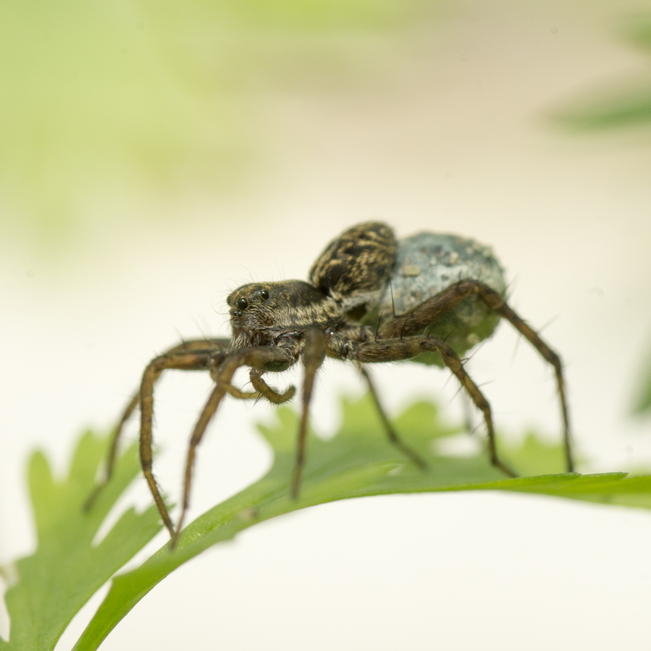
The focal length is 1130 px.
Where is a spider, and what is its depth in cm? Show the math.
Position in the image: (340, 335)
Edge pixels: (120, 417), (501, 285)
Apparent span = √((501 − 120)² + (417 − 285)²) = 403 px
Physical span ≈ 1.2 cm
Depth = focal length × physical span ÷ apparent span = 1130 × 1.2 ÷ 403 = 3.4 cm
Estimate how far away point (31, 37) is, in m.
0.04
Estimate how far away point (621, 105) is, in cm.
3.7
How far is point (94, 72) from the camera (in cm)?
3.9
